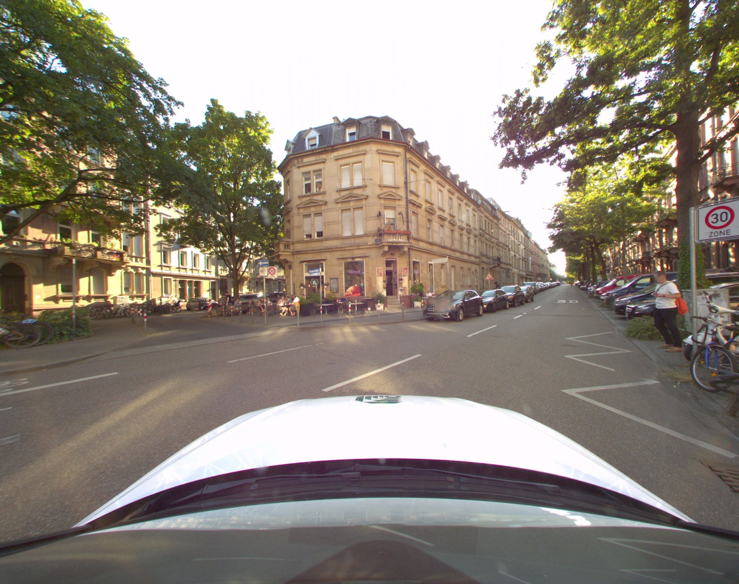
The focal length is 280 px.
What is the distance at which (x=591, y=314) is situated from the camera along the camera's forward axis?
14.1 metres

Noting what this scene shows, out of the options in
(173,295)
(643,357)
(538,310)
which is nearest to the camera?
(643,357)

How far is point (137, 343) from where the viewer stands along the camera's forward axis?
953cm

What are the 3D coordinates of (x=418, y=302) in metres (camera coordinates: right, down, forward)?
(3.27, 0.92, 20.76)

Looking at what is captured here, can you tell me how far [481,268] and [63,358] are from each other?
1521 inches

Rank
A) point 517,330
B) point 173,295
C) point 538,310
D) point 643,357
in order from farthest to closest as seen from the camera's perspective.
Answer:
point 173,295 → point 538,310 → point 517,330 → point 643,357

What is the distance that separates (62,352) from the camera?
811 centimetres

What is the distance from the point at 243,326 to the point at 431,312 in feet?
31.5

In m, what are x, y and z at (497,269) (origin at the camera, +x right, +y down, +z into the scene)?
(20.38, -3.44, 45.71)

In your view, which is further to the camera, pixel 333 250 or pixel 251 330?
pixel 333 250

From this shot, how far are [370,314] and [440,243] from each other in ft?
41.8

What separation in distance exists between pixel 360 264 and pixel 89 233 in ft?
72.6

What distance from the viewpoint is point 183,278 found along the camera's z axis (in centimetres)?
3315

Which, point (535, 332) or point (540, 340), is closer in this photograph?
point (540, 340)

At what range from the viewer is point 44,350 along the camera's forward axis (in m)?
8.35

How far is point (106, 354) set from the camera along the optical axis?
8.07 meters

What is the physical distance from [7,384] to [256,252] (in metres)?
25.2

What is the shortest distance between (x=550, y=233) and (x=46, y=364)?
3573 centimetres

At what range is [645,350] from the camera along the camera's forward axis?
638 centimetres

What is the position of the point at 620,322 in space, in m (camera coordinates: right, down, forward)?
(9.87, 1.25, 11.11)

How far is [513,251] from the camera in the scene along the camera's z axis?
58.7m

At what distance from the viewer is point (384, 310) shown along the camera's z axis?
63.8ft

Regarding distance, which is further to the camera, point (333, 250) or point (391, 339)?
point (333, 250)
